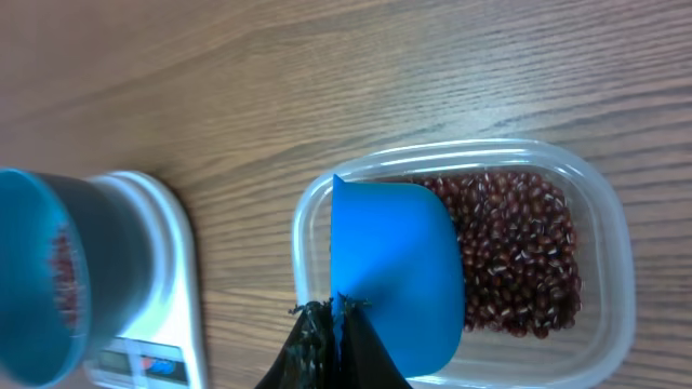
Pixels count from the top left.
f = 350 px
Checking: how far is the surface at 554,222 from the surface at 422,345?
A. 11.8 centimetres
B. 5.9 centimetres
A.
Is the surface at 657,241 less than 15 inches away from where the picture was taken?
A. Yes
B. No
A.
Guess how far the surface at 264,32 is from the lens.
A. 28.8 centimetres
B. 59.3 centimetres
A.
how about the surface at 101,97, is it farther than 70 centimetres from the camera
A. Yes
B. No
B.
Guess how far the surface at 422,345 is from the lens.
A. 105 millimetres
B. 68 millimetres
A.
